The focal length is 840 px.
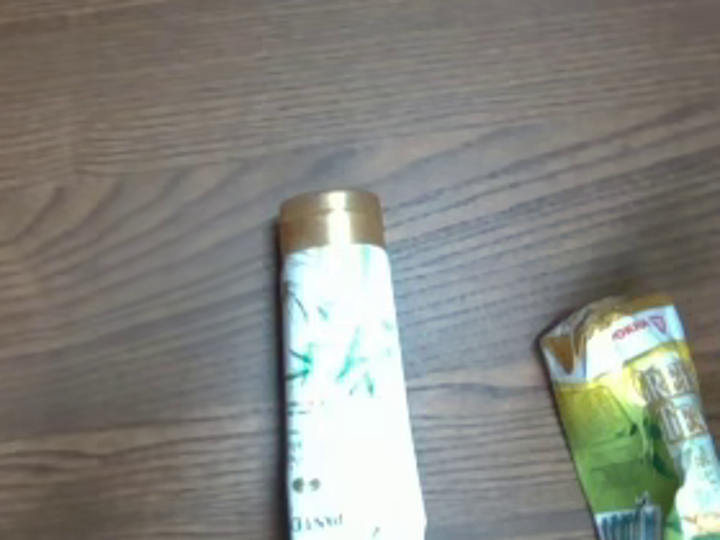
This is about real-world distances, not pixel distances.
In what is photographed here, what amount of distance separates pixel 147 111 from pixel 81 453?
0.564ft

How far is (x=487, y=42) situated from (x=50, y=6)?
0.736ft

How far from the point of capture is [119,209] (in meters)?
0.404

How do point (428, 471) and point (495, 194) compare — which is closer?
point (428, 471)

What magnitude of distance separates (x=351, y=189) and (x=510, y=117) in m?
0.090

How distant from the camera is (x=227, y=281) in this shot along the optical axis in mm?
404

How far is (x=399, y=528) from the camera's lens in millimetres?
350

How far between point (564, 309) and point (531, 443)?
0.068m

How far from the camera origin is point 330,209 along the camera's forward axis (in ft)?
1.246

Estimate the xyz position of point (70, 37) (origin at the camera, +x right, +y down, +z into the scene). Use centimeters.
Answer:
(-14.7, -11.8, 41.8)

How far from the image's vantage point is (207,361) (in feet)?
1.295

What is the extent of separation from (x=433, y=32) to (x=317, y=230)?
0.136 meters

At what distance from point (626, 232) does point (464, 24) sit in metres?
0.134

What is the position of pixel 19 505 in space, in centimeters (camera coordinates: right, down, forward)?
(-16.0, 11.0, 37.0)

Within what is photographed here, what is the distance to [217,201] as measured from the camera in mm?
411

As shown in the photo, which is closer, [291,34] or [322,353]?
[322,353]

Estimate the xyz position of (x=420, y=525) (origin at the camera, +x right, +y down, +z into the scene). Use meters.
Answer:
(0.025, 0.111, 0.359)

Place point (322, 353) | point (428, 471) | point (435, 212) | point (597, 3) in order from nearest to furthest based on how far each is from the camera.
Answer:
1. point (322, 353)
2. point (428, 471)
3. point (435, 212)
4. point (597, 3)

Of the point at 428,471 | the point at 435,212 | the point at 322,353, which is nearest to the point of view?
the point at 322,353

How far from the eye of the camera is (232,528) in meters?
0.381

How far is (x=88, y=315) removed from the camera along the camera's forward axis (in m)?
0.392

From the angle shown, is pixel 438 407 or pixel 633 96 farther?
pixel 633 96

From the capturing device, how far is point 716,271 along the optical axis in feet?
1.439
